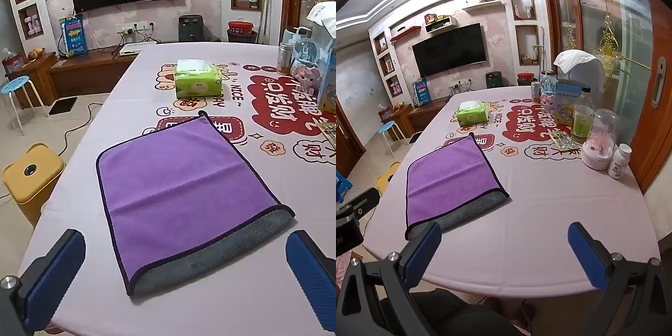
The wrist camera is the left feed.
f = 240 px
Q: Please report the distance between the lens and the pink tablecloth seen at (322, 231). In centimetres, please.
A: 36 centimetres
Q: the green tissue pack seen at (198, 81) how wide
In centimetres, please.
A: 13 centimetres
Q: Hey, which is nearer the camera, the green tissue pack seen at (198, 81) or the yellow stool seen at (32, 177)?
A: The green tissue pack
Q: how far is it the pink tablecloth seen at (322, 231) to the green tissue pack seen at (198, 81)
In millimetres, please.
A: 493 millimetres
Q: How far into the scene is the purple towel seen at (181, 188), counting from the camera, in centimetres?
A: 45 centimetres
